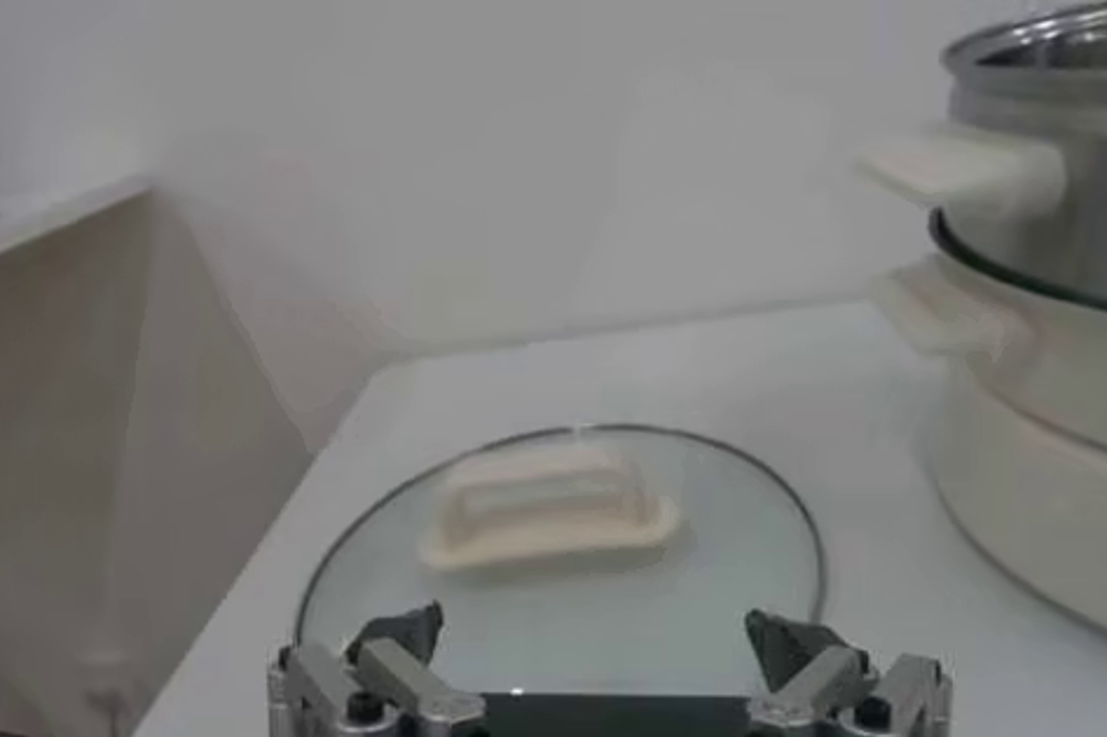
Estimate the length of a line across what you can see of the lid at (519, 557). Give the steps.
Real size ≈ 28.7 cm
Edges: (329, 555), (823, 562)
Size in the image = √((823 − 329)² + (562 − 555)²) = 494 px
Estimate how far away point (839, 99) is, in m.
0.588
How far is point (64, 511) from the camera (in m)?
0.867
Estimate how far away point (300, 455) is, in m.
0.797
